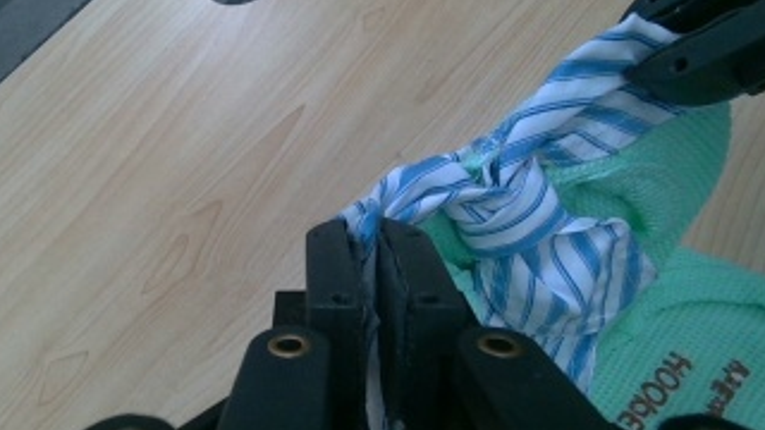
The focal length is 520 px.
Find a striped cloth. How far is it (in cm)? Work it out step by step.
Location: (562, 271)
Edges: (475, 291), (602, 34)
Apparent size = sqrt((602 - 475)^2 + (291 - 34)^2) = 287 px
Physical size: about 6.4 cm
Distance = focal length * physical size / apparent size = 520 * 6.4 / 287 = 11.6 cm
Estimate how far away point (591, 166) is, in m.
0.125
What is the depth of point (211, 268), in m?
0.258
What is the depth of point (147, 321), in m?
0.252
